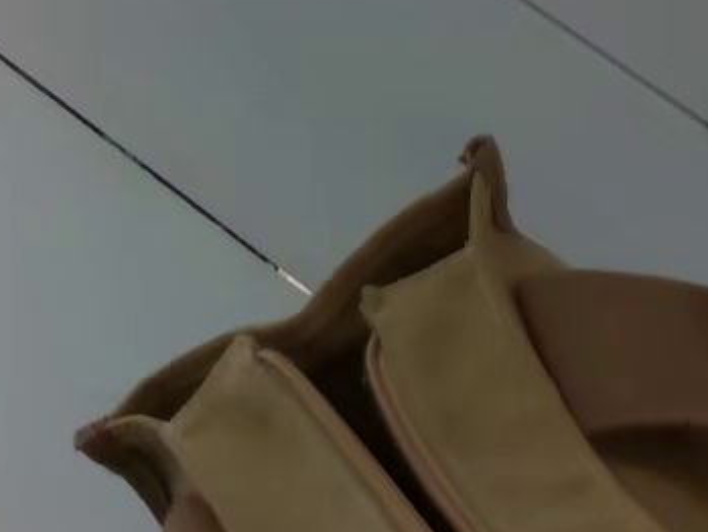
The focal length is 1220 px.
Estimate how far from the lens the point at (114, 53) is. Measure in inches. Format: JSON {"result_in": 34.7}
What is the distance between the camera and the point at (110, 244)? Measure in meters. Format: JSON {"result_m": 0.929}
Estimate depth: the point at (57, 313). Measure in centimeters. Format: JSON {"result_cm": 89.3}
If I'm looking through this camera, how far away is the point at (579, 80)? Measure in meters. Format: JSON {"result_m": 0.637}
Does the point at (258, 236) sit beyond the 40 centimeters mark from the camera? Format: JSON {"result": true}
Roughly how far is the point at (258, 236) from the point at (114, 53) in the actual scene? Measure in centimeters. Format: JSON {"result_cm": 17.0}
